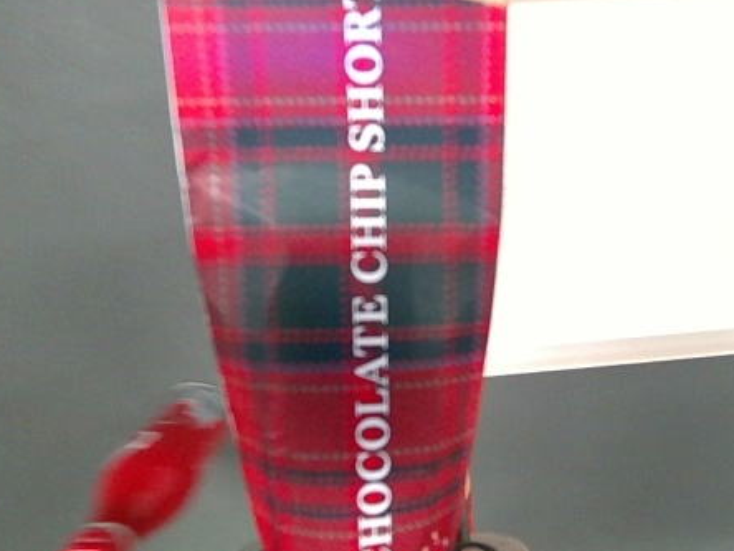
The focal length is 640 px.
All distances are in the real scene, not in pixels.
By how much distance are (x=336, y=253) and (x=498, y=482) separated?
465 millimetres

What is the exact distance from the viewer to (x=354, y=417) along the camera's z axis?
82 millimetres

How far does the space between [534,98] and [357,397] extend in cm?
40.3

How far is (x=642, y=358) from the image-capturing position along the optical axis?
1.546 feet

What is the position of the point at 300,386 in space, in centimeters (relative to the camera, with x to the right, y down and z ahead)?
(-0.8, 1.4, 8.1)

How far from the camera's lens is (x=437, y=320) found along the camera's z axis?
81 mm

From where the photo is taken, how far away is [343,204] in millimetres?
76

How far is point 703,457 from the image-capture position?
484 millimetres

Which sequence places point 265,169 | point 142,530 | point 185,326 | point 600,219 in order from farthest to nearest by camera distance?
point 185,326
point 600,219
point 142,530
point 265,169

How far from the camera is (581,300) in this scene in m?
0.465

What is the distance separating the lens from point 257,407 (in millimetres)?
83

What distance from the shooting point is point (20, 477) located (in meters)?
0.514

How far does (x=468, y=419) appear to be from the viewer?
88 millimetres

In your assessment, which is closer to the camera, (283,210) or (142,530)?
(283,210)

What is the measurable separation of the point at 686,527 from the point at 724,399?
0.370ft

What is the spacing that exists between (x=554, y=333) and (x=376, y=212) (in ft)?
1.381

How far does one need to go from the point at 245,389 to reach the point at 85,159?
1.418ft

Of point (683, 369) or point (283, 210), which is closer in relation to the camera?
point (283, 210)

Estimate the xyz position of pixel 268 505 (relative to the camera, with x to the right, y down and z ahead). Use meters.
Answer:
(-0.013, 0.031, 0.087)

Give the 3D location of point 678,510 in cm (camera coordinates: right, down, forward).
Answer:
(25.4, 19.2, 49.3)

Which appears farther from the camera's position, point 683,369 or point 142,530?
point 683,369

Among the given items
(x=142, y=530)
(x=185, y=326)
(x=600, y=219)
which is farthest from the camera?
(x=185, y=326)

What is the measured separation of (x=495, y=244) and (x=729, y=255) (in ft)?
1.475
